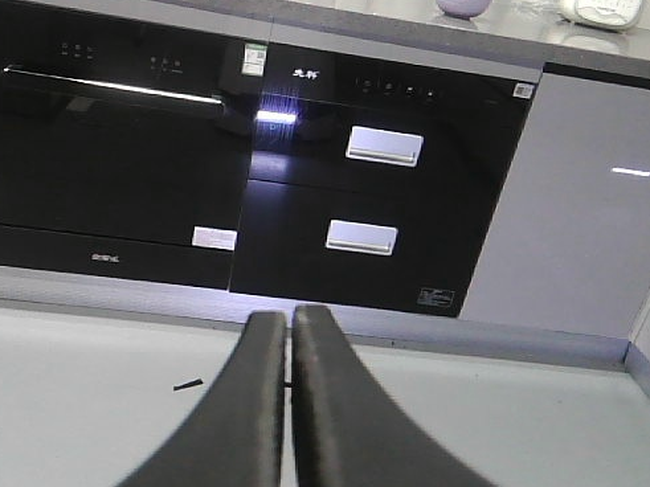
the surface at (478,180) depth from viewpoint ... 152 cm
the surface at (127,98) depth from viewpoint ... 131 cm
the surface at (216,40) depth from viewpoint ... 129 cm
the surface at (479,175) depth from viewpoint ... 151 cm
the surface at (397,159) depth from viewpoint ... 147 cm
